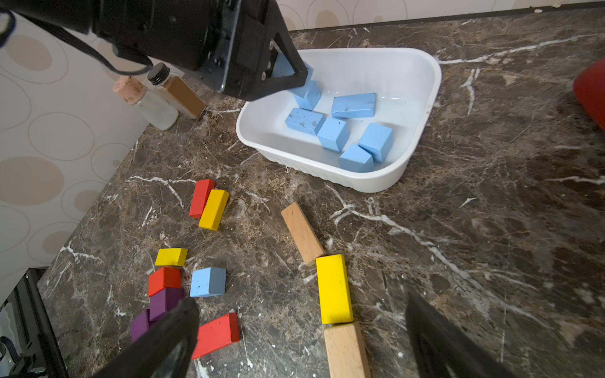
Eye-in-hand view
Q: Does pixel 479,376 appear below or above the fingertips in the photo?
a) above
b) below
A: b) below
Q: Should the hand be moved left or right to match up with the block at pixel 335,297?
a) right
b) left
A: a) right
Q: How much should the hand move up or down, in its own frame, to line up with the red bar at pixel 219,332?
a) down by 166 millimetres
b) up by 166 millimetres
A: a) down by 166 millimetres
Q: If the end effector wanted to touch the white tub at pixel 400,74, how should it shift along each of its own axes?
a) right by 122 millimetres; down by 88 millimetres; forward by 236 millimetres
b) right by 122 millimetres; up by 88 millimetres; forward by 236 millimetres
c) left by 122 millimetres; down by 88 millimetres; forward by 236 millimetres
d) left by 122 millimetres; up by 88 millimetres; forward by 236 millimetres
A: b) right by 122 millimetres; up by 88 millimetres; forward by 236 millimetres
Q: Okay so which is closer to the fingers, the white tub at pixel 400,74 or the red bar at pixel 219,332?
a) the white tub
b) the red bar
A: b) the red bar
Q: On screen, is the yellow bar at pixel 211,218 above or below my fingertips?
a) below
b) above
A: b) above
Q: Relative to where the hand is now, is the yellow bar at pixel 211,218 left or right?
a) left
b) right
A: a) left
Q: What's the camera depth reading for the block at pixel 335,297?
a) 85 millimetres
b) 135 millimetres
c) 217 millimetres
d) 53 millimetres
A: c) 217 millimetres
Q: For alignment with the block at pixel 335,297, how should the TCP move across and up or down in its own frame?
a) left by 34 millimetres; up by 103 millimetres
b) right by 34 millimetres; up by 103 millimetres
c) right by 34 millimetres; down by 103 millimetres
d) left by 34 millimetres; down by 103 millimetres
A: c) right by 34 millimetres; down by 103 millimetres
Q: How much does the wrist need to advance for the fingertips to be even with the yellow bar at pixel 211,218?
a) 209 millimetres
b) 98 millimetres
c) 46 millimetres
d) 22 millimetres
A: a) 209 millimetres
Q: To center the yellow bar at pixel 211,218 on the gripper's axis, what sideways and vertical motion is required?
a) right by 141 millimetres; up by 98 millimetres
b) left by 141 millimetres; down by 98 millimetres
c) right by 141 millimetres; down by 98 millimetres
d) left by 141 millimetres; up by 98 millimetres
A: b) left by 141 millimetres; down by 98 millimetres
